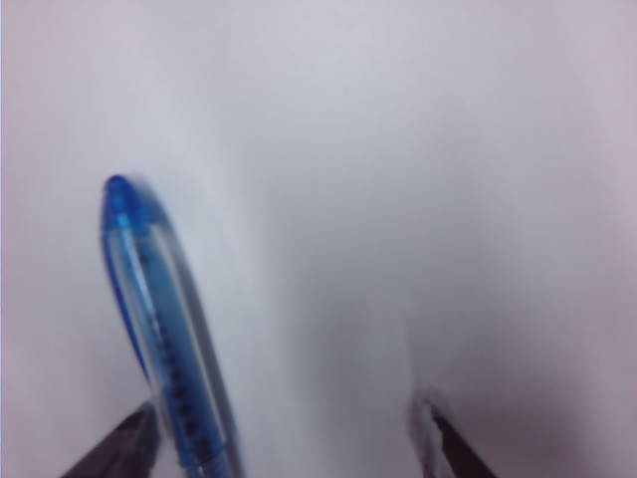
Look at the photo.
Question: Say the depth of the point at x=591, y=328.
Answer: 3.3 inches

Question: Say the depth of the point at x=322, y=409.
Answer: 3.8 inches

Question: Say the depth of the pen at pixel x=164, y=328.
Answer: 3.7 inches

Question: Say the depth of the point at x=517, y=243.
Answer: 3.2 inches

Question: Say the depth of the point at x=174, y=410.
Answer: 3.7 inches

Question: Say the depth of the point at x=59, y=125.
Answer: 3.7 inches

